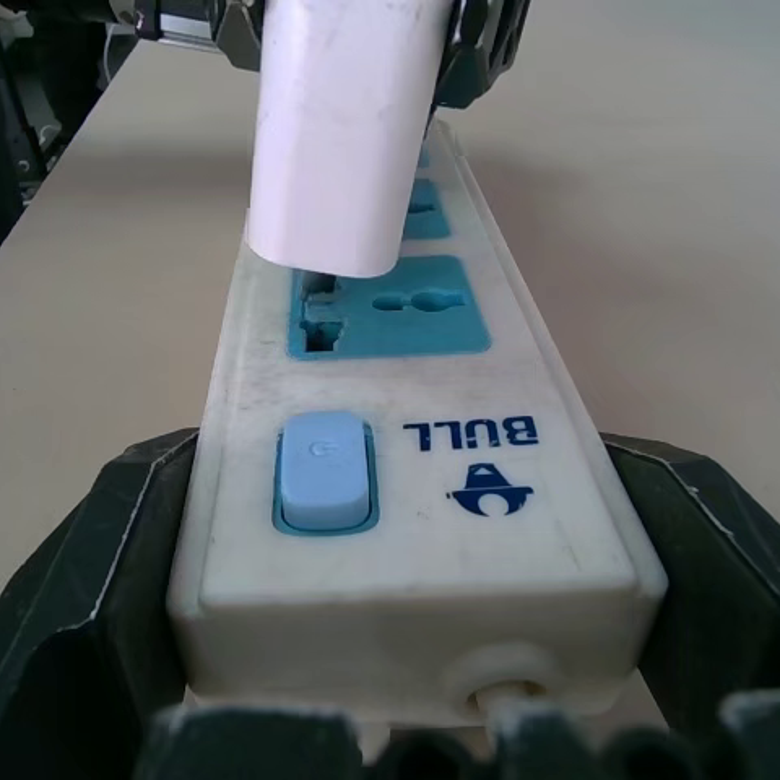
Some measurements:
Measure the width of the blue switch at pixel 324,480 from the image. (Unit: millimeters)
10 millimeters.
How far is the power strip at pixel 413,537 from where the picture was taken (millimeters)?
70 millimeters.
